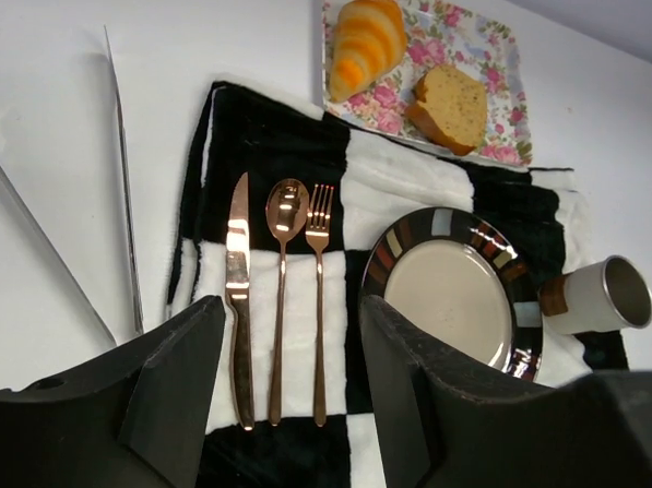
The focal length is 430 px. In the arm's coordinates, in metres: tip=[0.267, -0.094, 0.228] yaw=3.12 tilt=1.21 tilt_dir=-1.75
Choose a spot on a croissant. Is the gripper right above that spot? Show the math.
Croissant: at (370, 44)
Going straight down, the gripper lands at: (199, 349)
Gap right in the image ~ 0.143 m
Gap up in the image ~ 0.305 m
Image right, in the arm's axes = (cos(yaw), sin(yaw)) = (cos(3.12), sin(3.12)) = (-1.000, 0.022)
Image up, in the arm's axes = (-sin(yaw), cos(yaw)) = (-0.022, -1.000)
Move = gap right * image right + gap up * image up = 0.143 * (-1.000, 0.022) + 0.305 * (-0.022, -1.000) = (-0.150, -0.302) m
Target = tip + move = (0.267, -0.094) + (-0.150, -0.302) = (0.117, -0.396) m
Length of the move = sqrt((-0.150)**2 + (-0.302)**2) = 0.337 m
Lined up (within 0.02 m)? 0.337 >= 0.02, so no
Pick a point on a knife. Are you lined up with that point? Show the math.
Knife: at (239, 231)
Going straight down, the gripper lands at: (199, 349)
Gap right in the image ~ 0.025 m
Gap up in the image ~ 0.098 m
Image right, in the arm's axes = (cos(yaw), sin(yaw)) = (cos(3.12), sin(3.12)) = (-1.000, 0.022)
Image up, in the arm's axes = (-sin(yaw), cos(yaw)) = (-0.022, -1.000)
Move = gap right * image right + gap up * image up = 0.025 * (-1.000, 0.022) + 0.098 * (-0.022, -1.000) = (-0.027, -0.097) m
Target = tip + move = (0.267, -0.094) + (-0.027, -0.097) = (0.240, -0.191) m
Length of the move = sqrt((-0.027)**2 + (-0.097)**2) = 0.101 m
Lined up (within 0.02 m)? 0.101 >= 0.02, so no
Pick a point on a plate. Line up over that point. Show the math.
Plate: at (442, 266)
Going straight down, the gripper lands at: (199, 349)
Gap right in the image ~ 0.238 m
Gap up in the image ~ 0.088 m
Image right, in the arm's axes = (cos(yaw), sin(yaw)) = (cos(3.12), sin(3.12)) = (-1.000, 0.022)
Image up, in the arm's axes = (-sin(yaw), cos(yaw)) = (-0.022, -1.000)
Move = gap right * image right + gap up * image up = 0.238 * (-1.000, 0.022) + 0.088 * (-0.022, -1.000) = (-0.240, -0.083) m
Target = tip + move = (0.267, -0.094) + (-0.240, -0.083) = (0.027, -0.177) m
Length of the move = sqrt((-0.240)**2 + (-0.083)**2) = 0.254 m
Lined up to begin with (within 0.02 m)? 0.254 >= 0.02, so no
